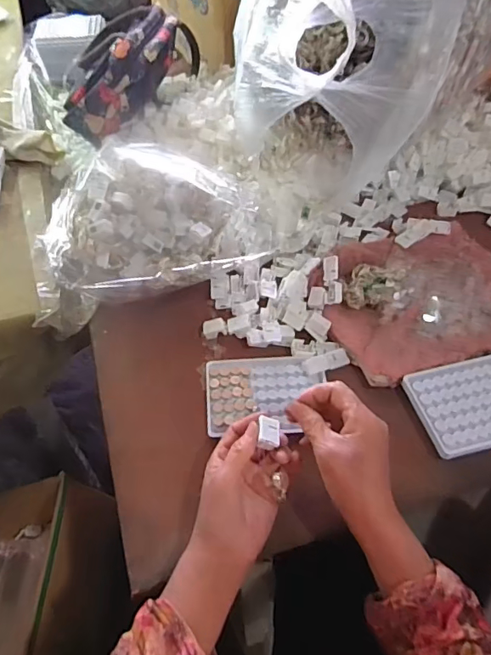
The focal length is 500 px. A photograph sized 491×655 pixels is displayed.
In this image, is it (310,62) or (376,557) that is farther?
(310,62)

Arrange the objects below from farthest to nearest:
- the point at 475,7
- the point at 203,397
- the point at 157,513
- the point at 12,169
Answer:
the point at 12,169 > the point at 475,7 > the point at 203,397 > the point at 157,513

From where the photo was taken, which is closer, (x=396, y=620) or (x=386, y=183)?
(x=396, y=620)

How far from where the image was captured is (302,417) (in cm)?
43.9

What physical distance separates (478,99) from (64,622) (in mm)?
930

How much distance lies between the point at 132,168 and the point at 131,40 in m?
0.27

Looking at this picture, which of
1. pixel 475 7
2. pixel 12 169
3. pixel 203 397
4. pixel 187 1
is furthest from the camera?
pixel 187 1

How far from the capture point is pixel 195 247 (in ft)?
2.07

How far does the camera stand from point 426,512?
118.9 centimetres

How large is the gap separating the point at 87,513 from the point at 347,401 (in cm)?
47.6

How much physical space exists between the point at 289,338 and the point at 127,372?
187mm

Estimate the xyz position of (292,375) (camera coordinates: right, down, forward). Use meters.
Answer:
(0.051, 0.054, 0.553)

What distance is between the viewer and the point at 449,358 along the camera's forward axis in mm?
560

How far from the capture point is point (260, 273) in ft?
2.07

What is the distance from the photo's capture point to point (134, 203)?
0.58 m

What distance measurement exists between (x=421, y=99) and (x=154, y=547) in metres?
0.59

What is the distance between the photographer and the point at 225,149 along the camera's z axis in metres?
0.73

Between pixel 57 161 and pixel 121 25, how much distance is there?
0.25 m

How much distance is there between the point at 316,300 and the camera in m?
0.61

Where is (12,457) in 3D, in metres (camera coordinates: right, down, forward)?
(-0.412, 0.230, 0.859)

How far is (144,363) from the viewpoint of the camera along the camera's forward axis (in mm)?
572

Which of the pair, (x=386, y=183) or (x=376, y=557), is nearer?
(x=376, y=557)

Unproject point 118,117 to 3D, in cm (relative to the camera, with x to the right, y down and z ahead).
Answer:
(-19.7, -32.3, 78.1)
